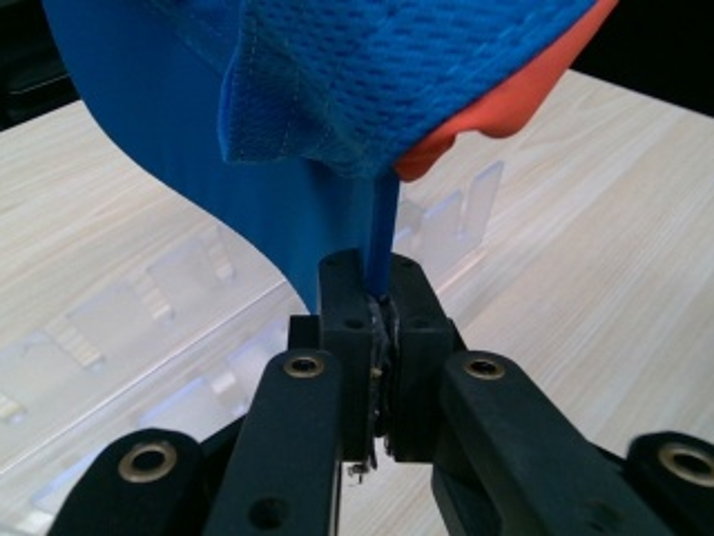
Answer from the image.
Which has the larger distance to the camera, the spot at (16, 271) or the spot at (286, 103)?

spot at (16, 271)

Does the spot at (563, 97) lie farther from the camera than the spot at (661, 300)? Write 1 for yes and 0 for no.

1

From the camera, how far is the spot at (375, 88) (inches)? Number only.

2.7

How far back is the spot at (25, 213) relative to the spot at (275, 407), as seen by the camera (inches)? Number only.

10.9

Estimate the real-world distance between the spot at (16, 271) and the spot at (275, 407). Report lengths in inches. Number only.

12.6

What's the 3D distance the spot at (25, 213) to the spot at (375, 88) (inches)? Number only.

14.5

Q: distance between the spot at (661, 300) and the spot at (563, 97) (inches)? Number only.

9.1

